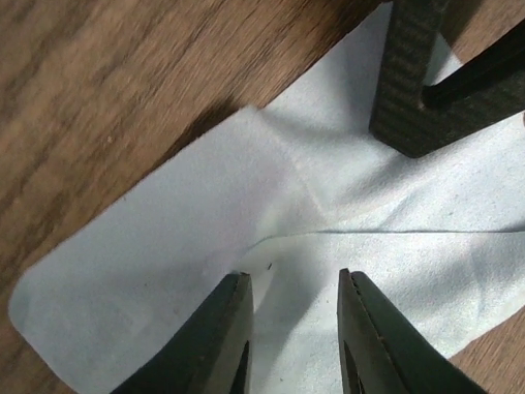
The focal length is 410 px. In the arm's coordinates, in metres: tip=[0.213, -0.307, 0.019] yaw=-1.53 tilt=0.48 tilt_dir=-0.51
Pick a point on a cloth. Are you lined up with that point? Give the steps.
Cloth: pixel (285, 197)
Going straight down, the gripper lands at: (285, 281)
Gap right in the picture ≈ 0.000 m
Gap up in the picture ≈ 0.022 m
Picture right, in the arm's axes = (cos(yaw), sin(yaw)) = (cos(-1.53), sin(-1.53)) = (0.041, -0.999)
Picture up, in the arm's axes = (-sin(yaw), cos(yaw)) = (0.999, 0.041)
Move = gap right · picture right + gap up · picture up = 0.000 · (0.041, -0.999) + 0.022 · (0.999, 0.041) = (0.022, 0.001) m
Goal = tip + move = (0.213, -0.307) + (0.022, 0.001) = (0.235, -0.306) m
Distance to move = √(0.022² + 0.001²) = 0.022 m
Lined up (within 0.02 m)? 0.022 ≥ 0.02, so no
